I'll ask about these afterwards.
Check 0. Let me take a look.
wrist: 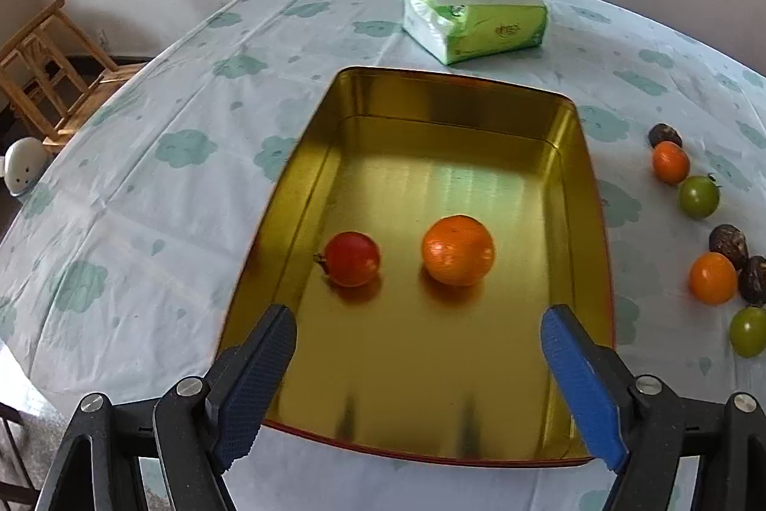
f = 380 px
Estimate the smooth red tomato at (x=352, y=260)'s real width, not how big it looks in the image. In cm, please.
~3.2 centimetres.
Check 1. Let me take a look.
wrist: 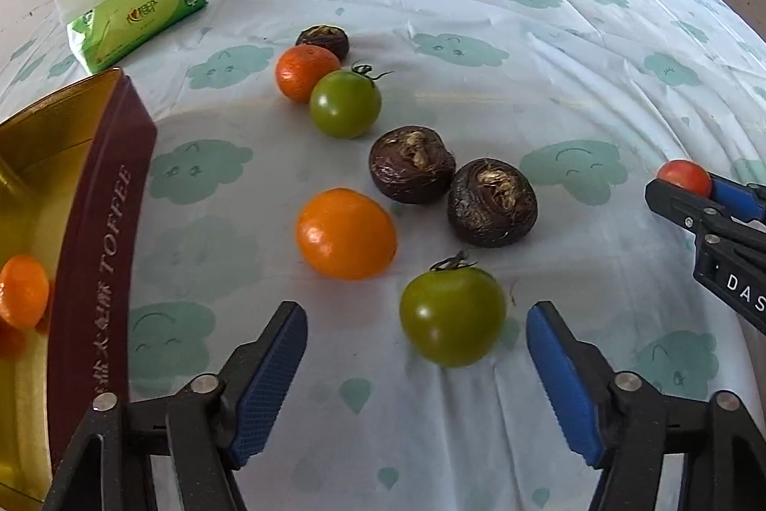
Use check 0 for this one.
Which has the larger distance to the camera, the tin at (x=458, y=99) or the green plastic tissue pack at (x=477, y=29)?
The green plastic tissue pack.
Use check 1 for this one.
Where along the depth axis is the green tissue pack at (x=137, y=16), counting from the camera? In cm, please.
~22.9 centimetres.
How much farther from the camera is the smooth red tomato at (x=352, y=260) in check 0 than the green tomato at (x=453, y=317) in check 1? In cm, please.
8.2 centimetres.
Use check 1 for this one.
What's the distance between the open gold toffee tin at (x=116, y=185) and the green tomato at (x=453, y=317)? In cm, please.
~16.8 centimetres.
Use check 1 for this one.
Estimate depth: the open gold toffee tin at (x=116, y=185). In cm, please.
~14.1 centimetres.
